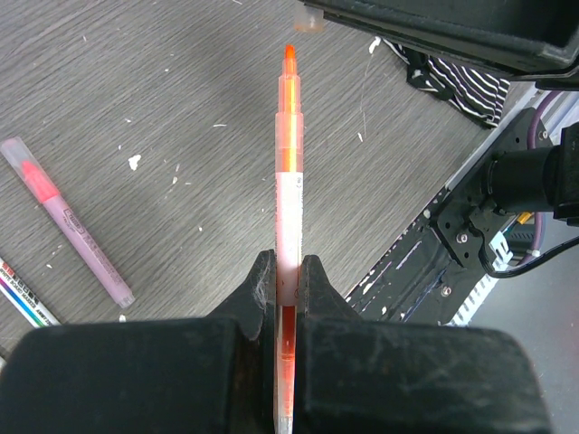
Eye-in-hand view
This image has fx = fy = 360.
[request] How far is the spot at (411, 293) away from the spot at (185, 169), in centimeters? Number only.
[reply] 23.3
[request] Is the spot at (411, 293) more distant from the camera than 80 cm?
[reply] No.
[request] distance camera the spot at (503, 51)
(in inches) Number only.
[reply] 3.6
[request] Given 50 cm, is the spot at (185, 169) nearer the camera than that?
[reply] Yes.
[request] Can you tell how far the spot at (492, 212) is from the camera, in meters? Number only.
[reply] 0.368
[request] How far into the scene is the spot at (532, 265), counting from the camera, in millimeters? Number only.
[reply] 320
